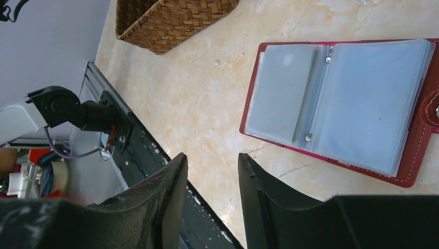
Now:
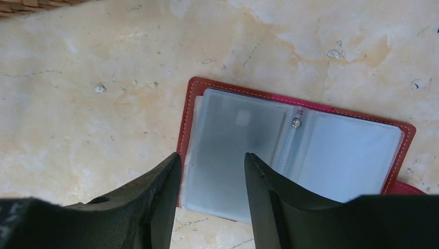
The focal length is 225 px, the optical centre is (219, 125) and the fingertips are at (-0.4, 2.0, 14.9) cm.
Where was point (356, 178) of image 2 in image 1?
[384, 96]
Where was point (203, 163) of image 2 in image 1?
[261, 96]
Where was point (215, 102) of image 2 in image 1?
[270, 53]
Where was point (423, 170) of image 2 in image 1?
out of view
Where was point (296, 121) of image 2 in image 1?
[329, 58]
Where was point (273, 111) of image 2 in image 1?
[307, 50]
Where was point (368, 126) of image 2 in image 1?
[392, 46]
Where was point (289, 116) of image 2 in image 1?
[320, 54]
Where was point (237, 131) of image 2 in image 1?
[283, 69]
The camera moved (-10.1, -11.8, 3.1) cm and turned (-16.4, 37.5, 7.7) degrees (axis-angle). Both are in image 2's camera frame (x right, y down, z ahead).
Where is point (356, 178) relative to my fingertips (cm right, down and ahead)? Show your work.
Same point in image 1: (384, 96)
Lens distortion: small
With the camera's turn undone = (384, 96) rotated by (16.4, -37.5, -7.7) degrees = (210, 27)
Shift in y = 27 - 178 = -151 px
Pixels from centre = 27 - 125 = -98 px
Depth = (focal length * move down - pixels from centre * move ahead) / shift = (225 * (-11.8) - (-98) * 3.1) / (-151) = (-2655 - (-303.8)) / (-151) = -2351.2 / (-151) = 15.6 cm
Right of the camera = (x - centre x) * depth / focal length = (356 - 219) * 15.6 / 225 = 9.5 cm
Down from the camera = (y - centre y) * depth / focal length = (178 - 125) * 15.6 / 225 = 3.7 cm
From the fingertips = (right, down, depth) - fingertips = (9.5, 3.7, 15.6) - (-0.4, 2.0, 14.9) = (9.9, 1.7, 0.7) cm
Would the fingertips close on that exact spot? no
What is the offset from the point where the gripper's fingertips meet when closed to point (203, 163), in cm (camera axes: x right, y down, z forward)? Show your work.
Same point in image 1: (261, 96)
Lens distortion: small
With the camera's turn undone = (261, 96) rotated by (16.4, -37.5, -7.7) degrees = (90, 21)
Shift in y = 21 - 163 = -142 px
Pixels from centre = 21 - 125 = -104 px
Depth = (focal length * move down - pixels from centre * move ahead) / shift = (225 * (-11.8) - (-104) * 3.1) / (-142) = (-2655 - (-322.4)) / (-142) = -2332.6 / (-142) = 16.4 cm
Right of the camera = (x - centre x) * depth / focal length = (203 - 219) * 16.4 / 225 = -1.2 cm
Down from the camera = (y - centre y) * depth / focal length = (163 - 125) * 16.4 / 225 = 2.8 cm
From the fingertips = (right, down, depth) - fingertips = (-1.2, 2.8, 16.4) - (-0.4, 2.0, 14.9) = (-0.8, 0.8, 1.5) cm
Would the fingertips close on that exact spot? maybe
